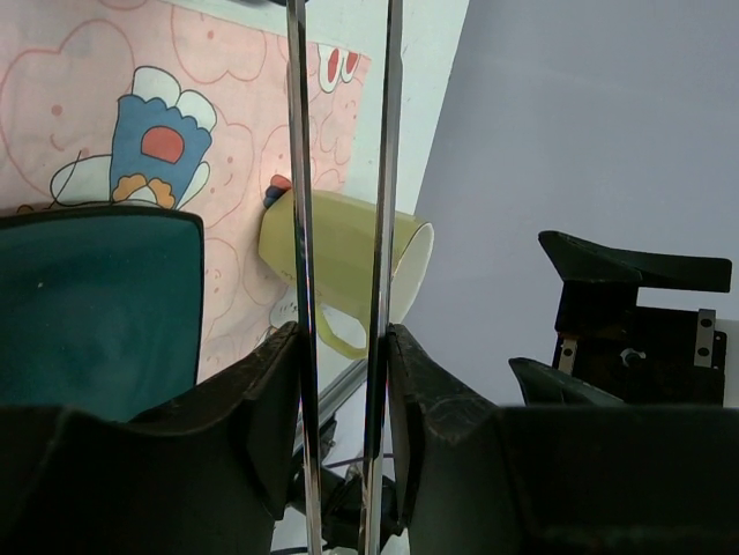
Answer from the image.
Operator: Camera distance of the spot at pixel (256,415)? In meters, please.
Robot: around 0.078 meters
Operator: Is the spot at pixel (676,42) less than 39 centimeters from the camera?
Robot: nope
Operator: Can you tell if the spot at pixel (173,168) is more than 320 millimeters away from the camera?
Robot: nope
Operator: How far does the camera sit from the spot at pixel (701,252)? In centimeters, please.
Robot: around 57.1 centimeters
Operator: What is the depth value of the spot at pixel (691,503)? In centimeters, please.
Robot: around 3.0 centimeters
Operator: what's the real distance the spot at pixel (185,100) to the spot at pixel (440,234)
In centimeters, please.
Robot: around 53.1 centimeters
